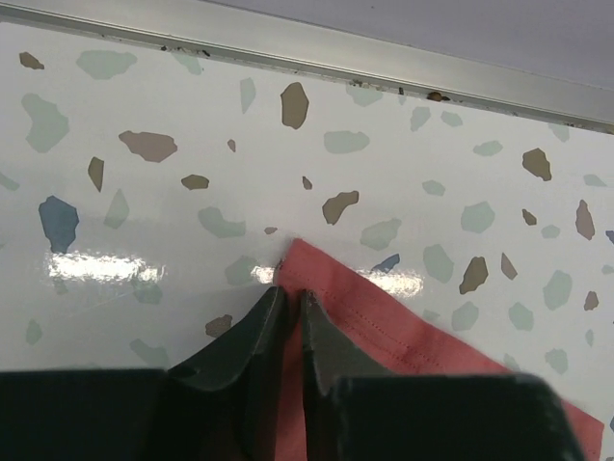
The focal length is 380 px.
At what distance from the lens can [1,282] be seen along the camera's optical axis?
5.22 inches

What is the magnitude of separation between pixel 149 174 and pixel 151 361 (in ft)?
0.235

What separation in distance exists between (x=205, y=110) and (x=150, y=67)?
1.04 inches

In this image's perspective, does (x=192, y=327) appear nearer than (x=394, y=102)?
Yes

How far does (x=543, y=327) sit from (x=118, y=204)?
7.94 inches

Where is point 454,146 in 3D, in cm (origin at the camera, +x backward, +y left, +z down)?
(-17.9, -7.1, -4.0)

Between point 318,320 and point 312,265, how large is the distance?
0.167 feet

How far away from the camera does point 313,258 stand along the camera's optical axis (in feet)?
0.514

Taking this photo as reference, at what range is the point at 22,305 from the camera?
0.438 ft

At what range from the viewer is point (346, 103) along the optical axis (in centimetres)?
16.8

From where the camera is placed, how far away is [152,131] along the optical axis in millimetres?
148

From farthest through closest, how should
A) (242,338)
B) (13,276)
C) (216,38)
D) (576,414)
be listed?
1. (576,414)
2. (216,38)
3. (13,276)
4. (242,338)

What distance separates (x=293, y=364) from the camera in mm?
78

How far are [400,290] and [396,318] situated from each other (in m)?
0.013

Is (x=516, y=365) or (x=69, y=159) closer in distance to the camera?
(x=69, y=159)

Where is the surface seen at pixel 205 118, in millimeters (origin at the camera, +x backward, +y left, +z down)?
(-153, 41, -46)

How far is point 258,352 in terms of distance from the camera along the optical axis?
0.278 feet

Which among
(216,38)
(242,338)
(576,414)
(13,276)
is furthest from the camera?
(576,414)

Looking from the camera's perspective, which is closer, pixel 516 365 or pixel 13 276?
pixel 13 276

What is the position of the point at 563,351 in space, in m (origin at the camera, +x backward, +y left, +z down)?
(-0.184, -0.129, 0.061)

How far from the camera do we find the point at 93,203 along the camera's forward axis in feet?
0.464

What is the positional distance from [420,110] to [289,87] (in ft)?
0.204

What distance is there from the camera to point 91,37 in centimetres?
14.8
